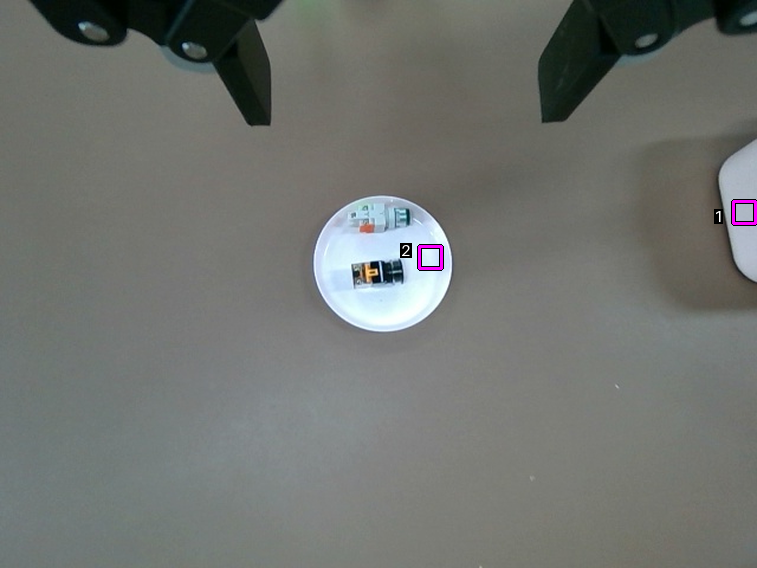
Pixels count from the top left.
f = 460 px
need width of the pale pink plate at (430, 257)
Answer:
I'd put it at 18.8 cm.
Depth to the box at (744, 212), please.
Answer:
60.4 cm, roughly.
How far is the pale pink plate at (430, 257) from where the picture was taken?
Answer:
About 62.9 cm from the camera.
